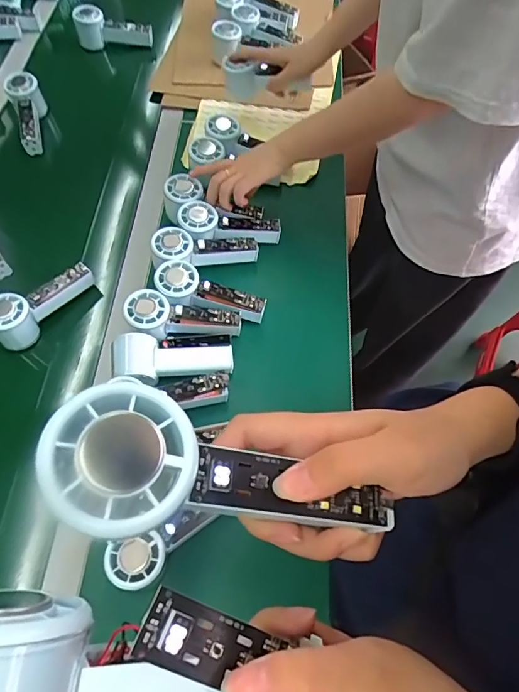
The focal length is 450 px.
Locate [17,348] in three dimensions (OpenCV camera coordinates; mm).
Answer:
(-322, 3, 605)

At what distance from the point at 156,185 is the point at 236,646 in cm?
81.0

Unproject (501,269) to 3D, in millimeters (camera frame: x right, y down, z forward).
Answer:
(363, -115, 681)

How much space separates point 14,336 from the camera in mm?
597

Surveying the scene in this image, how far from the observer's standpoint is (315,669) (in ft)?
0.537

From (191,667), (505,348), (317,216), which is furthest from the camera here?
(505,348)

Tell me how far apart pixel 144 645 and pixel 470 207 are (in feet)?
1.886

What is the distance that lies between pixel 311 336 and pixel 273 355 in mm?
59

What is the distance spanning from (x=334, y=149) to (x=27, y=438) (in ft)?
2.063

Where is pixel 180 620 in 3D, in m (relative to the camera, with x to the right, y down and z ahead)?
(-0.028, 0.097, 0.161)

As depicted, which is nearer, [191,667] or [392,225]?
[191,667]

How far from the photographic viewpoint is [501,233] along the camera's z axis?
60.4 cm

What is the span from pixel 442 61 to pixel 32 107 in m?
0.677

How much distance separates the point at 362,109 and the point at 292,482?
1.543 ft

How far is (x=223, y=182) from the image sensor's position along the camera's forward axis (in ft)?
2.017

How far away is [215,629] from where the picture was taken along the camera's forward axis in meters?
0.172

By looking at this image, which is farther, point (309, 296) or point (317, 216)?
point (317, 216)

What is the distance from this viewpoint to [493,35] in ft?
1.252

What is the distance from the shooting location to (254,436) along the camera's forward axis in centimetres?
22.0

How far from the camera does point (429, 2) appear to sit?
15.64 inches

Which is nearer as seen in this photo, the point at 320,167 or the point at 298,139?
the point at 298,139

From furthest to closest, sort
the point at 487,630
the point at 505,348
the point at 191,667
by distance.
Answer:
1. the point at 505,348
2. the point at 487,630
3. the point at 191,667

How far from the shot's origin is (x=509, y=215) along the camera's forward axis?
0.597 metres
